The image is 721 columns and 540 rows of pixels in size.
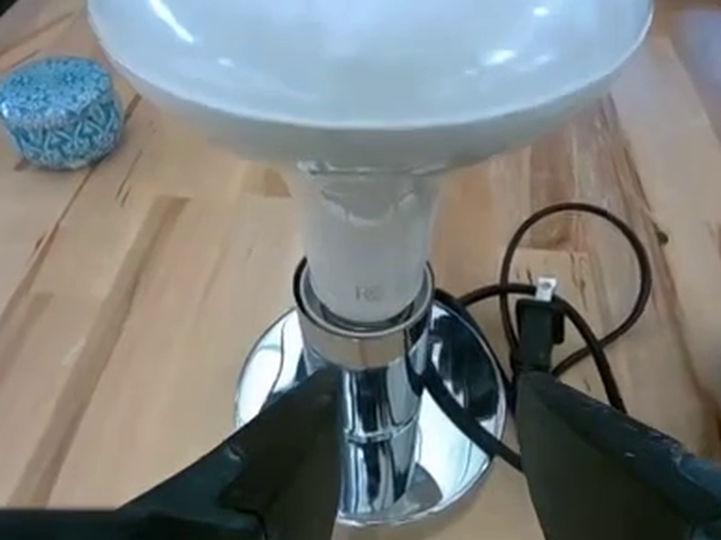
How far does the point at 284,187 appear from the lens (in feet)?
1.110

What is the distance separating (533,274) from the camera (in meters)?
0.280

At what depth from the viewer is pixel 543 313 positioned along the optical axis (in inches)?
9.59

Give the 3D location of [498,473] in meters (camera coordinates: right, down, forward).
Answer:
(0.052, 0.077, 0.225)

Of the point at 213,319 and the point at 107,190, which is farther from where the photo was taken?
the point at 107,190

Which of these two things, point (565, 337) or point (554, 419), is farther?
point (565, 337)

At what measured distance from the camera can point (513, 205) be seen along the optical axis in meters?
0.311

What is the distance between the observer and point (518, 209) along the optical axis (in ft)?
1.012

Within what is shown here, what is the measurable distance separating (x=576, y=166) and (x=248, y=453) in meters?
0.299

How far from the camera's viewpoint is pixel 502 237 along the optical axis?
295mm

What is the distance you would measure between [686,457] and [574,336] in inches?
7.95

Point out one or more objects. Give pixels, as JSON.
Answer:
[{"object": "silvery socket", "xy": [358, 399]}]

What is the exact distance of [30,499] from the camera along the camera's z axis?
21.1 cm

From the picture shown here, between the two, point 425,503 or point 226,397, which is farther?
point 226,397

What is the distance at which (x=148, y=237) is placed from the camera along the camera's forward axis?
0.307 meters

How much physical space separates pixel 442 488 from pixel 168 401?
11.5 cm

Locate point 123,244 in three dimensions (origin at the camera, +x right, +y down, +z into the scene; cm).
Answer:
(-11.9, -1.3, 30.3)

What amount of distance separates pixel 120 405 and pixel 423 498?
0.416 ft
